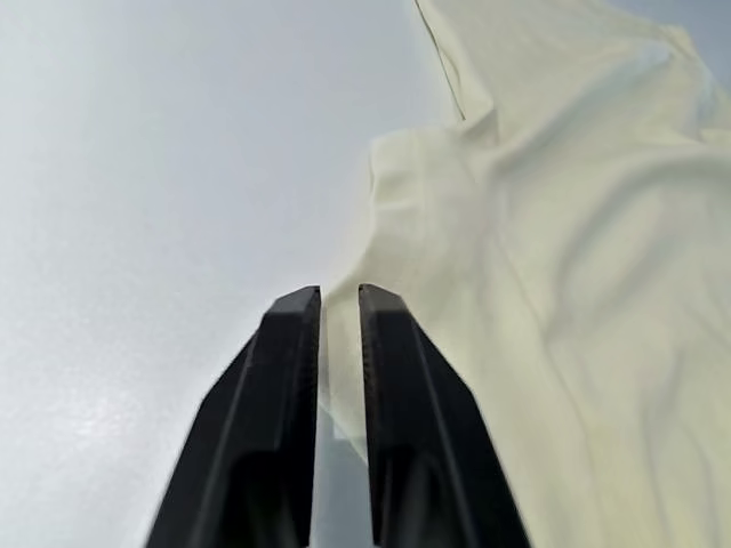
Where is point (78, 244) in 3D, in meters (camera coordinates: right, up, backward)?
(-0.094, 0.015, -0.113)

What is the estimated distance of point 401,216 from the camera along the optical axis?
0.143m

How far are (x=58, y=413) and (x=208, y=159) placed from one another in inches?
3.95

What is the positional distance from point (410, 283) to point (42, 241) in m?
0.124

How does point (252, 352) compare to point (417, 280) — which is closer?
point (252, 352)

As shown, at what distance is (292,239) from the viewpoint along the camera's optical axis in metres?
0.134

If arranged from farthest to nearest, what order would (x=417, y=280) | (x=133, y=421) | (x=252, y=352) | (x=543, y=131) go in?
(x=543, y=131)
(x=417, y=280)
(x=133, y=421)
(x=252, y=352)

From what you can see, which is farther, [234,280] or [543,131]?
[543,131]

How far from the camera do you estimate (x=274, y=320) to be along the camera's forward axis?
0.074 meters

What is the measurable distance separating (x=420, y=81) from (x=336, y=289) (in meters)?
0.157

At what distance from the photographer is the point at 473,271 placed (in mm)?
148

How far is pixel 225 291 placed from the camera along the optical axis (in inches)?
4.67

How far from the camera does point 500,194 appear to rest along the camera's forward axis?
0.177 meters

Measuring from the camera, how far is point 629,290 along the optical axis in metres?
0.173

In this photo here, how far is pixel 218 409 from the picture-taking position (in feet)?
0.199

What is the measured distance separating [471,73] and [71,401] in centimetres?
25.3

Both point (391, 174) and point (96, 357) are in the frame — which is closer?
point (96, 357)

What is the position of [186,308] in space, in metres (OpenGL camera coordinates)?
(-0.058, -0.006, -0.113)

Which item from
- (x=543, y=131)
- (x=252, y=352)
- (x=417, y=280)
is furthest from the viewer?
(x=543, y=131)

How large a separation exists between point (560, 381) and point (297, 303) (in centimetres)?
11.5

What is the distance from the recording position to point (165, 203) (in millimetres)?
127

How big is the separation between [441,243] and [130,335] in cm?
11.5

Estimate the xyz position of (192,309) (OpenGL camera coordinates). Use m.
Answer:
(-0.056, -0.007, -0.113)
